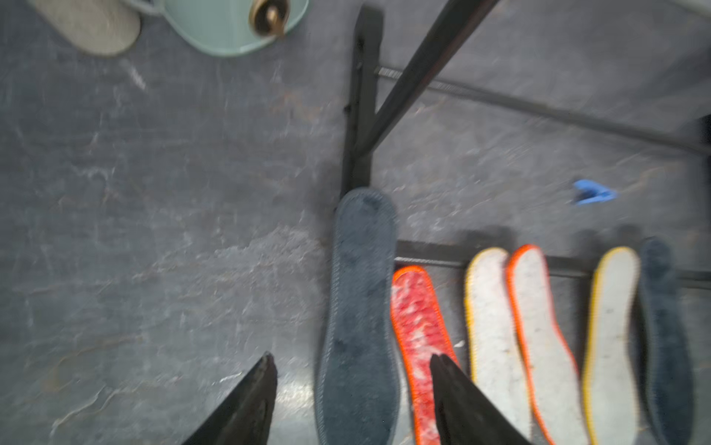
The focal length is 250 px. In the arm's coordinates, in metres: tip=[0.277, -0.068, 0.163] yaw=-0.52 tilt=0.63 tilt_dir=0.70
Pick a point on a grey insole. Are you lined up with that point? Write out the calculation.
Grey insole: at (360, 308)
Spot straight below the gripper: (314, 299)
Offset right in the picture ≈ 0.037 m
Offset up in the picture ≈ -0.004 m
Picture right, in the arm's axes = (cos(yaw), sin(yaw)) = (cos(-0.52), sin(-0.52)) = (0.868, -0.497)
Picture up, in the arm's axes = (-sin(yaw), cos(yaw)) = (0.497, 0.868)
Move = offset right × picture right + offset up × picture up = 0.037 × (0.868, -0.497) + (-0.004) × (0.497, 0.868) = (0.030, -0.022) m
Goal = tip + move = (0.277, -0.068) + (0.030, -0.022) = (0.307, -0.090) m
Distance to move = √(0.030² + (-0.022)²) = 0.037 m
Lined up (within 0.02 m)? 0.037 ≥ 0.02, so no
